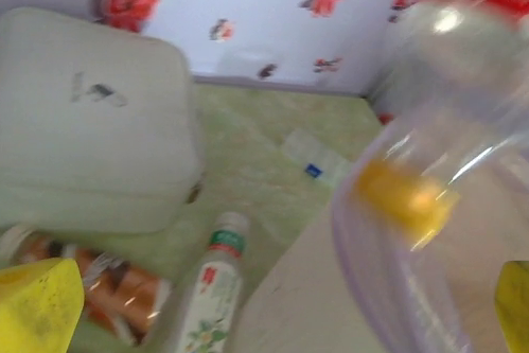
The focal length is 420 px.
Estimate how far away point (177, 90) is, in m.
0.535
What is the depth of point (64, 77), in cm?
45.8
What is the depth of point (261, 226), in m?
0.569
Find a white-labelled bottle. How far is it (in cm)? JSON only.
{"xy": [192, 352], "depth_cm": 36.0}
